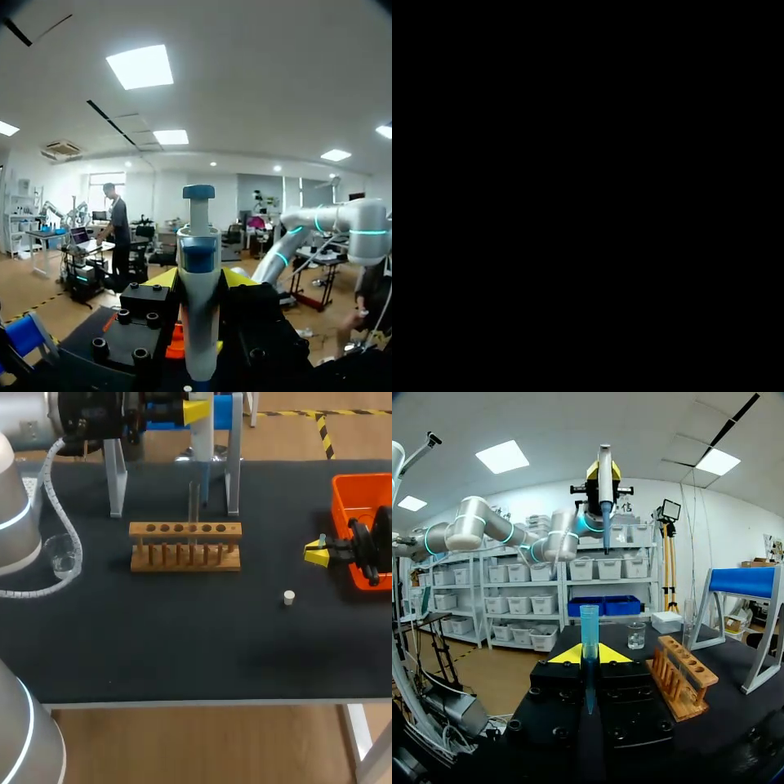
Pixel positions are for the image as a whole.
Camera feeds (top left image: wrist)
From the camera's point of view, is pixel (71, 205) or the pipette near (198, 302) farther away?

Pixel (71, 205)

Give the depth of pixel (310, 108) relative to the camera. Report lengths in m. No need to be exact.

About 1.76 m

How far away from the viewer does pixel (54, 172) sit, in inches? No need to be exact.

About 154 in

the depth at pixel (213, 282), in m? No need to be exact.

About 0.09 m

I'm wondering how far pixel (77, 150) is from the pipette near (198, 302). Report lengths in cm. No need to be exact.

About 456 cm

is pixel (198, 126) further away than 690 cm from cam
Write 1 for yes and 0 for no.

0

